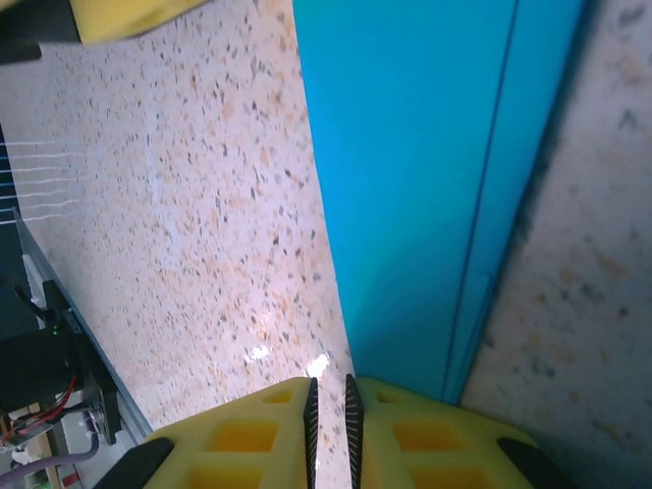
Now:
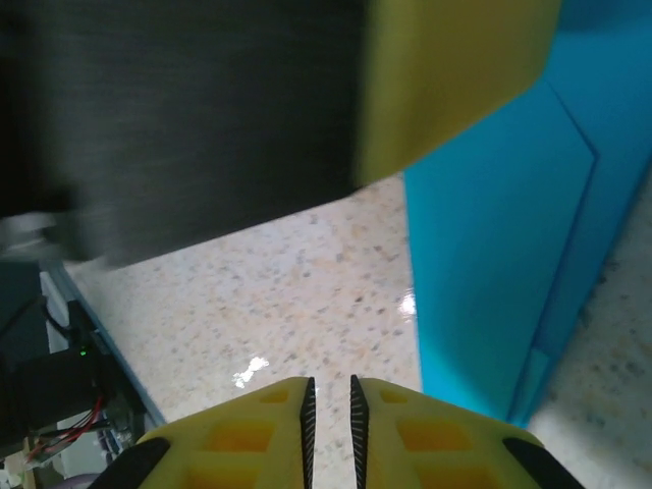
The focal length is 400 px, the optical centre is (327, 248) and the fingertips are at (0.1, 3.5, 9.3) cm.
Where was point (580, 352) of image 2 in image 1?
[520, 277]
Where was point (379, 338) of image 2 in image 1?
[300, 286]
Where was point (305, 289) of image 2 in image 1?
[225, 237]
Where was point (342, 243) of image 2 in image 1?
[254, 174]
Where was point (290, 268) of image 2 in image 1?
[210, 214]
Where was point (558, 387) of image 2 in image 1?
[496, 331]
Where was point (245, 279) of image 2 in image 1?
[174, 234]
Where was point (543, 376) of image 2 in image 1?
[482, 306]
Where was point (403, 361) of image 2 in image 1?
[325, 312]
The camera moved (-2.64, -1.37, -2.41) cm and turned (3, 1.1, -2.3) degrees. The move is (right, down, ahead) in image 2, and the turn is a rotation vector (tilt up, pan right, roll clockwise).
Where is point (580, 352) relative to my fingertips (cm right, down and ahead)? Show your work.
Match in image 1: (520, 277)
Lens distortion: small
Corrected for the turn = (520, 277) rotated by (-3, -1.1, 2.3) degrees = (510, 305)
Parallax in x = 510 - 580 = -70 px
Pixels from centre = 510 - 327 = 183 px
Depth = (focal length * move right - pixels from centre * move ahead) / parallax = (400 * (-2.64) - 183 * (-2.41)) / (-70) = (-1056 - (-441.03)) / (-70) = -614.97 / (-70) = 8.8 cm
Right of the camera = (x - centre x) * depth / focal length = (580 - 327) * 8.8 / 400 = 5.6 cm
Down from the camera = (y - centre y) * depth / focal length = (352 - 248) * 8.8 / 400 = 2.3 cm
Offset = (right, down, depth) - fingertips = (5.6, 2.3, 8.8) - (0.1, 3.5, 9.3) = (5.5, -1.2, -0.5) cm
Between the fingers? no
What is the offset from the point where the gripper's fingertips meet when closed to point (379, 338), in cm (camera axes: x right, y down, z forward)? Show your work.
Match in image 1: (300, 286)
Lens distortion: small
Corrected for the turn = (300, 286) rotated by (-3, -1.1, 2.3) degrees = (290, 306)
Parallax in x = 290 - 379 = -89 px
Pixels from centre = 290 - 327 = -37 px
Depth = (focal length * move right - pixels from centre * move ahead) / parallax = (400 * (-2.64) - (-37) * (-2.41)) / (-89) = (-1056 - 89.17) / (-89) = -1145.17 / (-89) = 12.9 cm
Right of the camera = (x - centre x) * depth / focal length = (379 - 327) * 12.9 / 400 = 1.7 cm
Down from the camera = (y - centre y) * depth / focal length = (338 - 248) * 12.9 / 400 = 2.9 cm
Offset = (right, down, depth) - fingertips = (1.7, 2.9, 12.9) - (0.1, 3.5, 9.3) = (1.6, -0.6, 3.6) cm
Between the fingers? no
